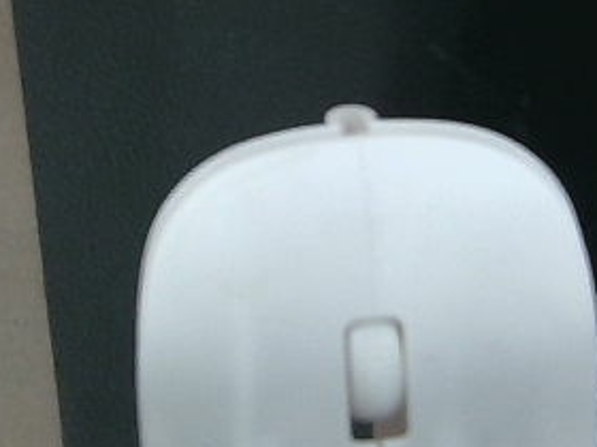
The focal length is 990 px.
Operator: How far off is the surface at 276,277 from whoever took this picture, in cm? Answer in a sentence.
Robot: Measured from the camera, the surface at 276,277 is 12.7 cm away.
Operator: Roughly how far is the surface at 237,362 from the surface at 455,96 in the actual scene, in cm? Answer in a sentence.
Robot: The surface at 455,96 lies at a distance from the surface at 237,362 of about 9.0 cm.
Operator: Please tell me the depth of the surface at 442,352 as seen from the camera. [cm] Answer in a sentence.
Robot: The surface at 442,352 sits 13.2 cm from the camera.
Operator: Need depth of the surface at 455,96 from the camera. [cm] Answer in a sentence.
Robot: In this image, the depth of the surface at 455,96 is roughly 19.8 cm.
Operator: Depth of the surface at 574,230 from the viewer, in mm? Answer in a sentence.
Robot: The surface at 574,230 has a depth from the camera of 132 mm.
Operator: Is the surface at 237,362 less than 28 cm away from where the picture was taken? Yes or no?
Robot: Yes.
